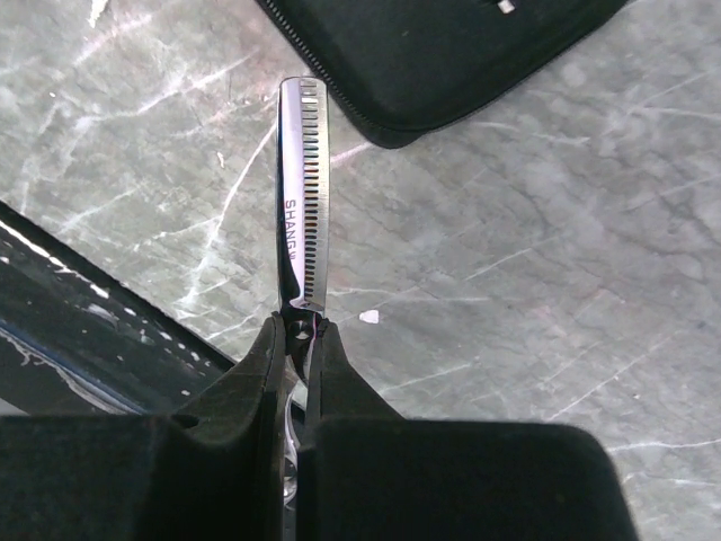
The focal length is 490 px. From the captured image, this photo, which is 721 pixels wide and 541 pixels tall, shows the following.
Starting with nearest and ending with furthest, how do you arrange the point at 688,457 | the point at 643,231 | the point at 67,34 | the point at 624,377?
the point at 67,34, the point at 643,231, the point at 624,377, the point at 688,457

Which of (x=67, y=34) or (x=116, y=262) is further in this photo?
(x=116, y=262)

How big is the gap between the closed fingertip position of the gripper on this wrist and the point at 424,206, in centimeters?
9.2

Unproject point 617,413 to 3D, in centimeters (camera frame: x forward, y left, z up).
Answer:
(26.9, -13.6, -7.6)

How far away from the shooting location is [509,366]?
257 millimetres

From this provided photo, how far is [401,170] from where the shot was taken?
0.678 ft

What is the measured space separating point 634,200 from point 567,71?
62mm

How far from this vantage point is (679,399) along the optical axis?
262mm

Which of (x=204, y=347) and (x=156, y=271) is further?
(x=204, y=347)

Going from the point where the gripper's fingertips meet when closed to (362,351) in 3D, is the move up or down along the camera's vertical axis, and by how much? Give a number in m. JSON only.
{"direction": "down", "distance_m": 0.024}

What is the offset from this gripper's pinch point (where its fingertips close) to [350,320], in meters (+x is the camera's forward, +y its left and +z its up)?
(0.098, -0.012, -0.007)

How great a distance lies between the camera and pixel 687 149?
19.8 cm

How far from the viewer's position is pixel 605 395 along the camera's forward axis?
0.263 metres

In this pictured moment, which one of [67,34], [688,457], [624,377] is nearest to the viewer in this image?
[67,34]

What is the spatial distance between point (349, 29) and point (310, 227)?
0.285 feet

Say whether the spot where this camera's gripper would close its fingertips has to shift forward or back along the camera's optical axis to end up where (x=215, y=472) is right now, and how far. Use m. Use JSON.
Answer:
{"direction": "back", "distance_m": 0.103}

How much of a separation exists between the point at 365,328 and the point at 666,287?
0.138 metres

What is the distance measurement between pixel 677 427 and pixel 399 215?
0.194m

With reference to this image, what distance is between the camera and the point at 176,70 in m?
0.189

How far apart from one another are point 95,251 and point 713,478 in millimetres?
359

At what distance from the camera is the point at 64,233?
228mm

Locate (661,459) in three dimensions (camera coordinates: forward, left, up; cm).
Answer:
(28.5, -16.8, -10.6)

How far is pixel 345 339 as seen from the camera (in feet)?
0.827

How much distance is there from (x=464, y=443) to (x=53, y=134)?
0.233 meters

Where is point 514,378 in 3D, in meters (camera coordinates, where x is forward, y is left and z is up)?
(0.260, -0.079, -0.056)

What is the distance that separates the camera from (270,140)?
20.2cm

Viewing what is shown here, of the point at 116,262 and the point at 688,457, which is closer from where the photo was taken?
the point at 116,262
